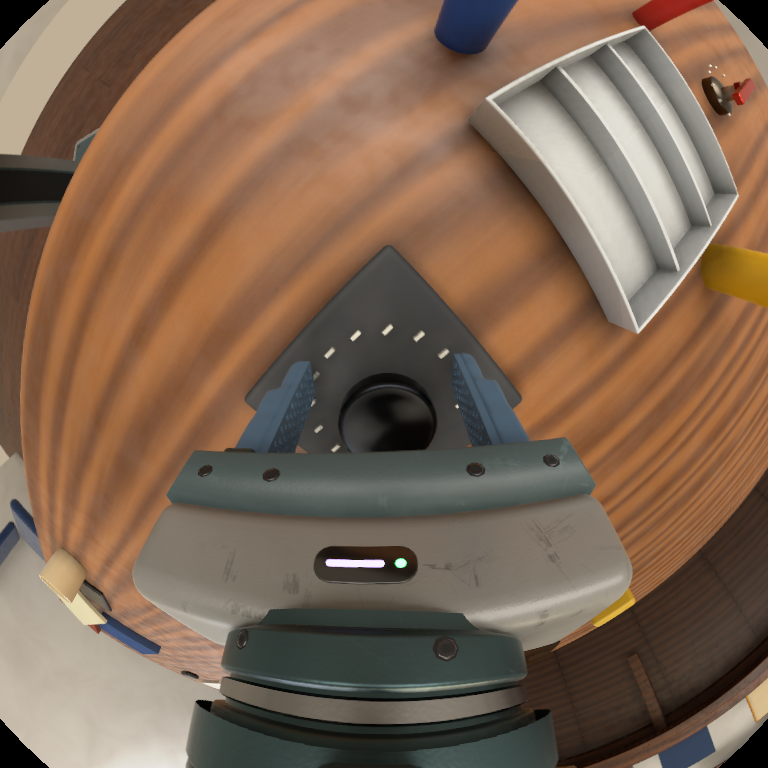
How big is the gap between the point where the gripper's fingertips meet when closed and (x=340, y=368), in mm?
26

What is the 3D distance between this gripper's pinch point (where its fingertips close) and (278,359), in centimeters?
6.1

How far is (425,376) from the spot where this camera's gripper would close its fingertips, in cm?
2.9

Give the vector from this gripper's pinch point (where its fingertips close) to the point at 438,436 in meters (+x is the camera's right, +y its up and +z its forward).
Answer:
(0.036, -0.040, 0.031)

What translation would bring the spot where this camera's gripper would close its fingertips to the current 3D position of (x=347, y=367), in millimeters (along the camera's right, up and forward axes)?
(-20, 4, 10)

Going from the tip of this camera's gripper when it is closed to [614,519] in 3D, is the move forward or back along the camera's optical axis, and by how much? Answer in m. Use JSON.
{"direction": "forward", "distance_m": 0.104}

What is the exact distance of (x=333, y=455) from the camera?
7.7 cm

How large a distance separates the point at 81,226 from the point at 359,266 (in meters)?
0.221

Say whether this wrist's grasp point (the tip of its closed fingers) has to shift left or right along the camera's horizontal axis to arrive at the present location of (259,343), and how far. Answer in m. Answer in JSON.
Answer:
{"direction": "left", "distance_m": 0.074}

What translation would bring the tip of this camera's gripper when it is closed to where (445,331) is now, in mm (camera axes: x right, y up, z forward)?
(35, 24, 3)

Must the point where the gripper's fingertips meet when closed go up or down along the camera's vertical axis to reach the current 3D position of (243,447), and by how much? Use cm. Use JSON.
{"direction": "down", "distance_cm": 2.8}

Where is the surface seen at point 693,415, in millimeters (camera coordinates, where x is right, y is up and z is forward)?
(342, -35, 214)

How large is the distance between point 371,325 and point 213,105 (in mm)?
174

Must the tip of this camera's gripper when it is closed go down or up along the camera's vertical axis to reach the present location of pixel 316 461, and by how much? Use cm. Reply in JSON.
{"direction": "down", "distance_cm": 2.5}

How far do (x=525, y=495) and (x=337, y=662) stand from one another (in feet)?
0.168

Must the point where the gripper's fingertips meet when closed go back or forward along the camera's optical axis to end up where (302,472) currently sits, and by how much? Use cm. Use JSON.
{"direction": "back", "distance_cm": 9.2}

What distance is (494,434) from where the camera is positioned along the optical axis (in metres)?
0.100

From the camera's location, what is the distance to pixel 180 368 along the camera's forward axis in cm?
17.6

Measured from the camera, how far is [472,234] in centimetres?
15.1

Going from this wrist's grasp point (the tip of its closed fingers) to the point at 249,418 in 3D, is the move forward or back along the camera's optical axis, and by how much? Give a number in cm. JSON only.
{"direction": "forward", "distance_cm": 2.9}
